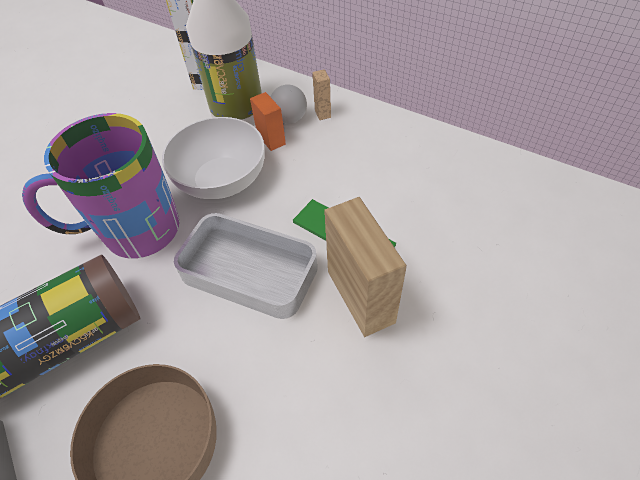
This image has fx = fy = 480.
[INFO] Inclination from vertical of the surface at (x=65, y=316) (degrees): 52
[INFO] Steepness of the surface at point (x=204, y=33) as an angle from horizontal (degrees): 60
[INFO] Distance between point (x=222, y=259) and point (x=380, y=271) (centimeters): 18
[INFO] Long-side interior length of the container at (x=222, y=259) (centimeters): 11
